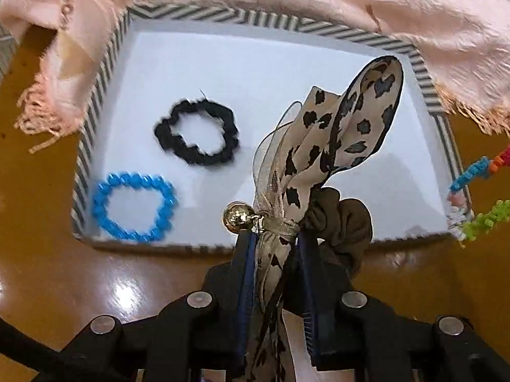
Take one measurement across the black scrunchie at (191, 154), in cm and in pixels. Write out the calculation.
Physical span ≈ 5.3 cm
Opposite edges: (184, 160), (213, 102)
Span in the image = sqrt((213 - 184)^2 + (160 - 102)^2) = 65 px
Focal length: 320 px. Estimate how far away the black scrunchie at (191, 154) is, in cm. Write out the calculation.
Distance = focal length * physical span / span in the image = 320 * 5.3 / 65 = 26.1 cm
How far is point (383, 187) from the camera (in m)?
0.28
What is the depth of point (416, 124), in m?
0.33
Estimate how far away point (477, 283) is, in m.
0.26
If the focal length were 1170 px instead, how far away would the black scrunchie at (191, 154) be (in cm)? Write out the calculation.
Distance = focal length * physical span / span in the image = 1170 * 5.3 / 65 = 95.4 cm
